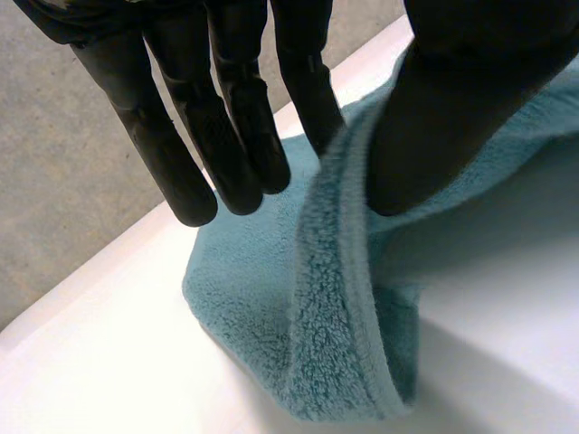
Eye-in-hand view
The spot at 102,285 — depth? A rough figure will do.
~50 cm
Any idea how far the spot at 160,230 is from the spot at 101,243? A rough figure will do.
~16 cm
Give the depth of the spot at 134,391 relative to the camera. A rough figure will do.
~28 cm
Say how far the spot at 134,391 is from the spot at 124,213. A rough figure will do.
~42 cm
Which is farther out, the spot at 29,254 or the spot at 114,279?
The spot at 29,254
